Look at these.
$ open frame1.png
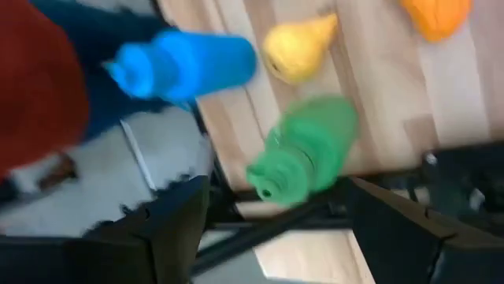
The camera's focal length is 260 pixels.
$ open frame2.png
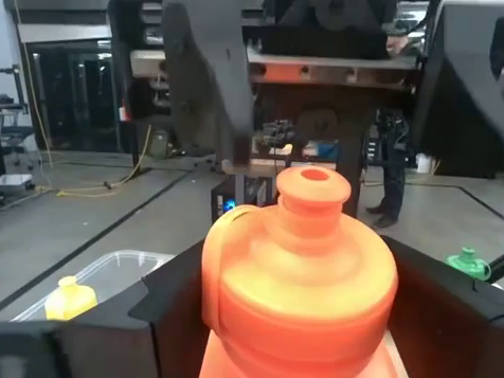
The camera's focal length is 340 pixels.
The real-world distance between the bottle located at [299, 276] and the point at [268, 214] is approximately 0.02 m.
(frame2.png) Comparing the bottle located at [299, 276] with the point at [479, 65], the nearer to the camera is the bottle located at [299, 276].
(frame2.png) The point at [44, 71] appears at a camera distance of 4.59 m.
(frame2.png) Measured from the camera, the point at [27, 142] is 4.55 m away.
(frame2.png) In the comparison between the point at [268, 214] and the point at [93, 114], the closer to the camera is the point at [268, 214].
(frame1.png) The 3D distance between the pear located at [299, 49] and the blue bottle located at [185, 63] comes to 0.12 m.
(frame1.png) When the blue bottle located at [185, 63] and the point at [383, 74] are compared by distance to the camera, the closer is the blue bottle located at [185, 63].
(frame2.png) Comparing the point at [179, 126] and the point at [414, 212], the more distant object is the point at [414, 212].
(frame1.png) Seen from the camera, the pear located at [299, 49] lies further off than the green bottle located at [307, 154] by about 0.08 m.
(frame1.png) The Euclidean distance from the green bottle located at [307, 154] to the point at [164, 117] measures 1.52 m.
